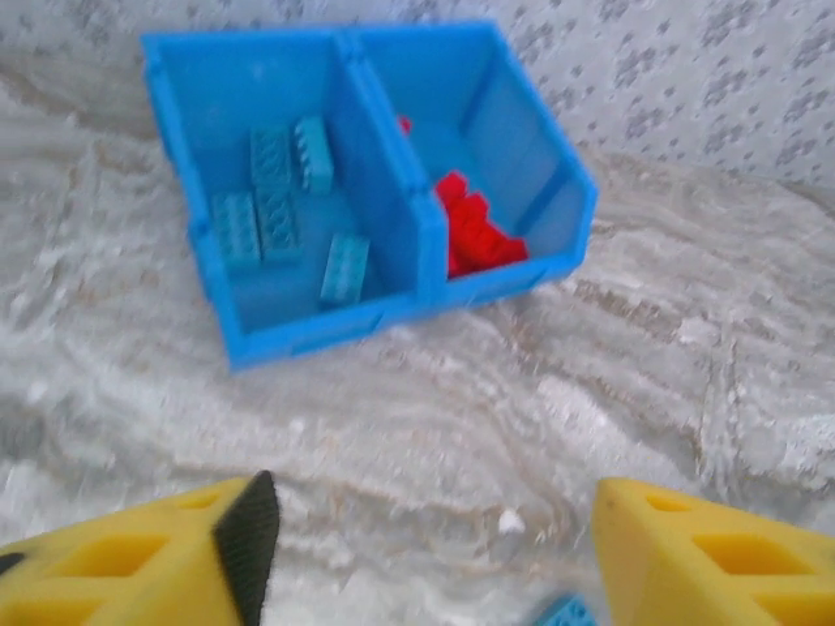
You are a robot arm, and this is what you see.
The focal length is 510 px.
For the fingers to line up with the light blue studded brick located at (274, 205), the hand should shift 5 in left.
The blue lego located at (308, 133) sits 17 in from the gripper's fingertips.
In the left-right direction, the blue bin located at (218, 85) is displaced from the claw by 7 in left.
Along the tool axis, the light blue studded brick located at (274, 205) sits beyond the tool tip by 14 in.
The approach depth from the fingertips to the blue bin located at (218, 85) is about 15 in.
